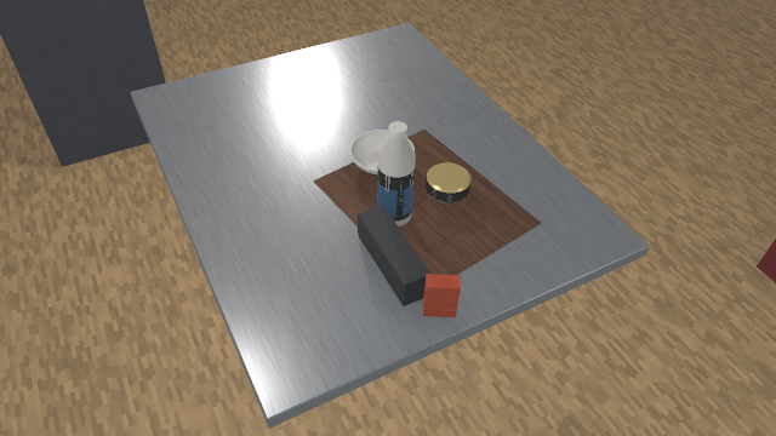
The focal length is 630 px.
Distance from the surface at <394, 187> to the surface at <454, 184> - 152 millimeters
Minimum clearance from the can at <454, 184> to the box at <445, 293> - 232 millimeters
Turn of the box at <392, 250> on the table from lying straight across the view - 63 degrees
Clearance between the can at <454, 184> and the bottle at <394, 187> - 50 millimeters
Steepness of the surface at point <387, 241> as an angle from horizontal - 0 degrees
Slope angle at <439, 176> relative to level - 0 degrees
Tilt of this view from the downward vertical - 44 degrees
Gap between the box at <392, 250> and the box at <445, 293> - 7 millimeters
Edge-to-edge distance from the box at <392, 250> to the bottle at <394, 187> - 8 millimeters
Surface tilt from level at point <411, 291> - 90 degrees
